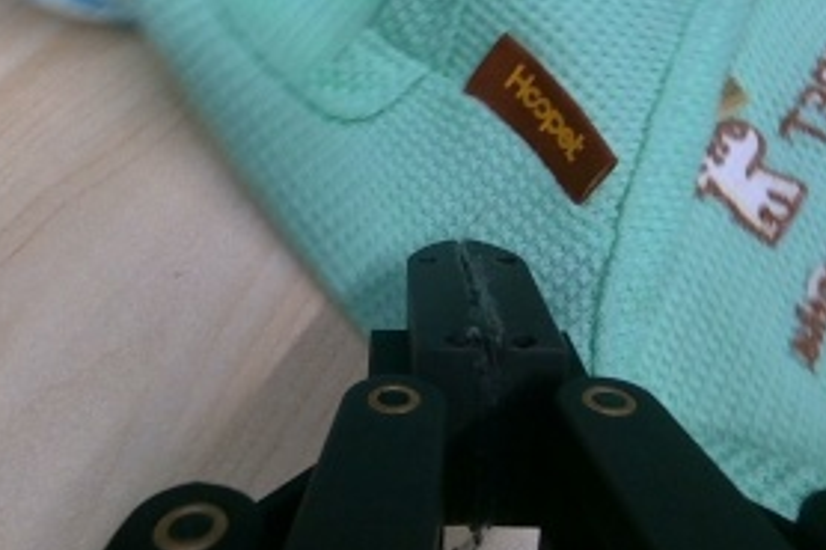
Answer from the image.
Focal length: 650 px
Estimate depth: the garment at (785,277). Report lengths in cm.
10

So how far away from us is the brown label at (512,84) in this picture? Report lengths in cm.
10

